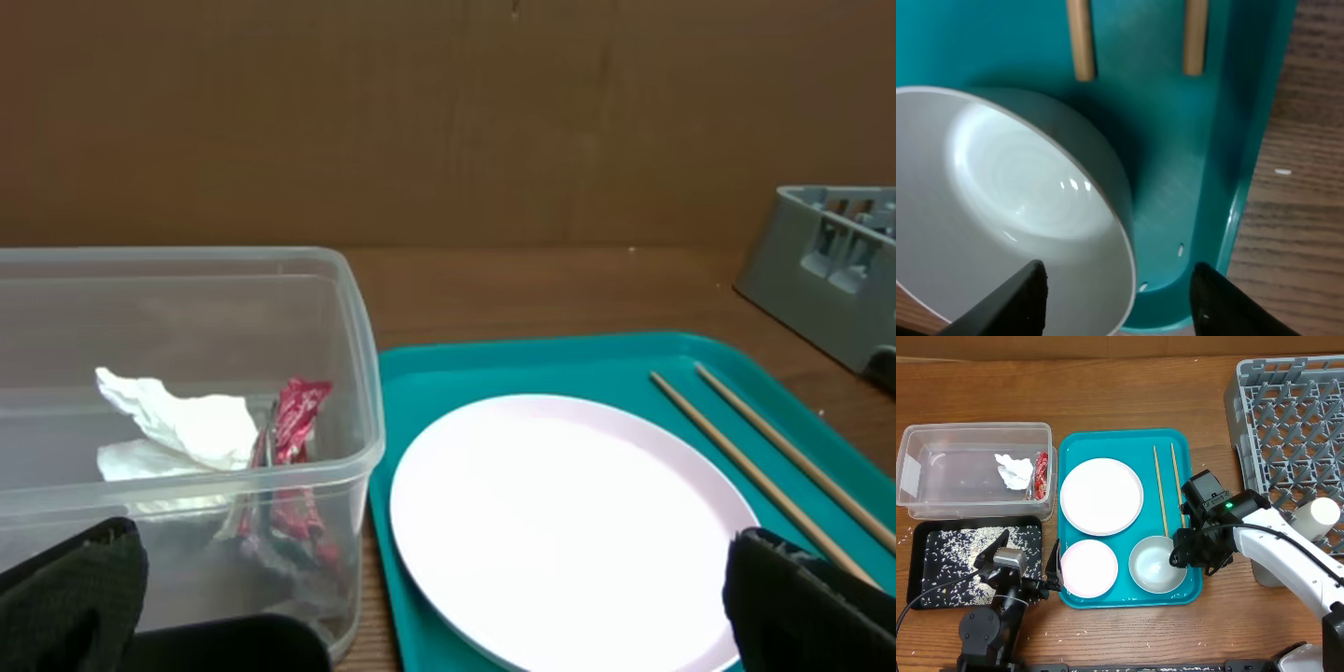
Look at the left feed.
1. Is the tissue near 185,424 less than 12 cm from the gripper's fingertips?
nope
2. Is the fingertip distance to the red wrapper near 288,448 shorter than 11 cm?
nope
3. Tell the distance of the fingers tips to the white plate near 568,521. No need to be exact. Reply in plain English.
The white plate near 568,521 is 24 cm away.
